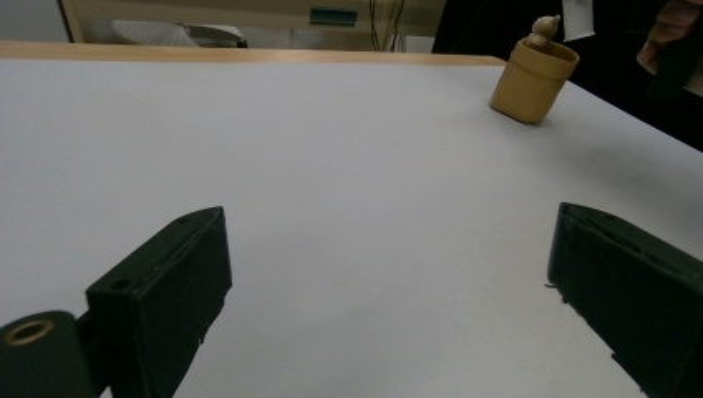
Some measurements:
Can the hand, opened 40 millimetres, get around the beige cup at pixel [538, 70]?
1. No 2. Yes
1. No

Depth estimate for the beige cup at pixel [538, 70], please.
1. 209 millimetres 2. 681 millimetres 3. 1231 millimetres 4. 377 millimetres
4. 377 millimetres

